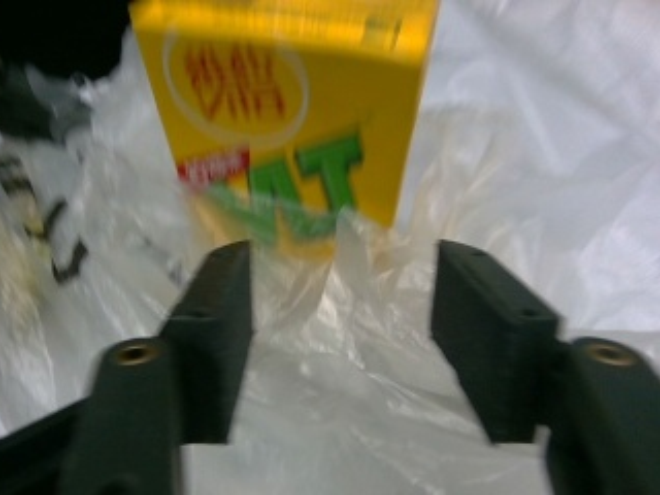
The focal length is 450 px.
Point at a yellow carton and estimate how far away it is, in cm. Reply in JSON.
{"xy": [287, 104], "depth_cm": 10.3}
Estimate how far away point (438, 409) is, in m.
0.139
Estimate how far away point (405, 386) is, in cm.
14.6
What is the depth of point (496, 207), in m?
0.195
